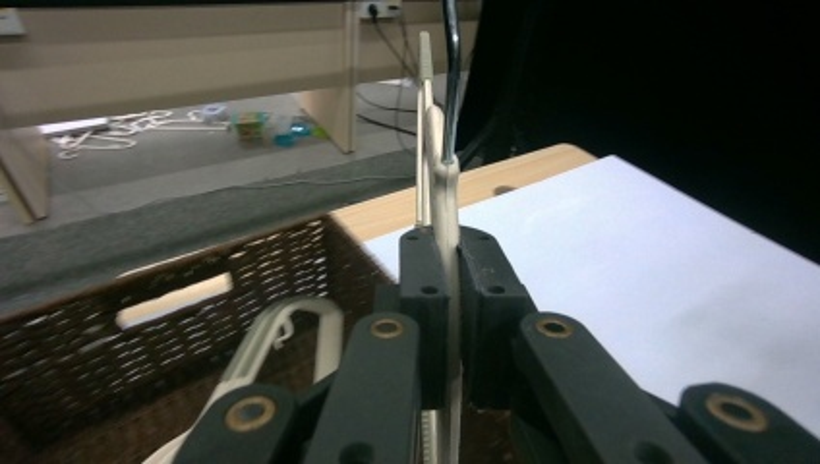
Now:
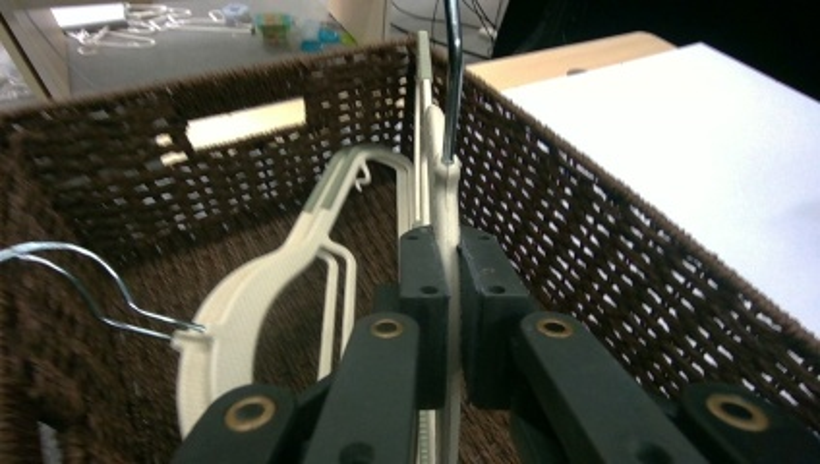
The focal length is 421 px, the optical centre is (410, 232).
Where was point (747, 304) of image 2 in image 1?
out of view
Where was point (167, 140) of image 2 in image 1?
[98, 329]
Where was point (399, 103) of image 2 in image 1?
[319, 260]
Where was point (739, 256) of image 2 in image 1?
[633, 376]
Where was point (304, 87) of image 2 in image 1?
[227, 266]
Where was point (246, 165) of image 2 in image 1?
[178, 331]
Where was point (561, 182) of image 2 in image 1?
hidden
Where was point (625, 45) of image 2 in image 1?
[550, 157]
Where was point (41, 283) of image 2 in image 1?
out of view
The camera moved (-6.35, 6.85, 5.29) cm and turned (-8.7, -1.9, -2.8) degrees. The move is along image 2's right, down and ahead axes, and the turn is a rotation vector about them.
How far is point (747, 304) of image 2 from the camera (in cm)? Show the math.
Match in image 1: out of view, so can't triangulate
Depth by eye ≈ 17.9 cm
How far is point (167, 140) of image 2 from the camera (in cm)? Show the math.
Match in image 1: (98, 329)
Lens distortion: small
With the camera's turn undone = (98, 329) rotated by (8.7, 1.9, 2.8) degrees = (122, 248)
Shift in y = 248 - 140 = 108 px
Pixels from centre = 248 - 232 = 16 px
Depth = (focal length · move down - pixels from centre · move ahead) / shift = (421 · 6.85 - 16 · 5.29) / 108 = (2883.85 - 84.64) / 108 = 2799.21 / 108 = 25.9 cm
